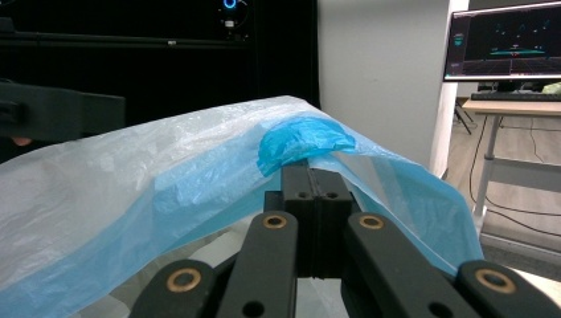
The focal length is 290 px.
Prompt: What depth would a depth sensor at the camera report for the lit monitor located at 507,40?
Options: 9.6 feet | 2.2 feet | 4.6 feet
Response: 4.6 feet

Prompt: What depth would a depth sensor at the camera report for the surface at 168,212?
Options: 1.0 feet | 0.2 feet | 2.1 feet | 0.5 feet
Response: 0.5 feet

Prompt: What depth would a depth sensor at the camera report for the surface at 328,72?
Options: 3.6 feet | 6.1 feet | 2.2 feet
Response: 6.1 feet

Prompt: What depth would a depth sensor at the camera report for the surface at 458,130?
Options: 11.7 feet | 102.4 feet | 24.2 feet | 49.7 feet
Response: 11.7 feet

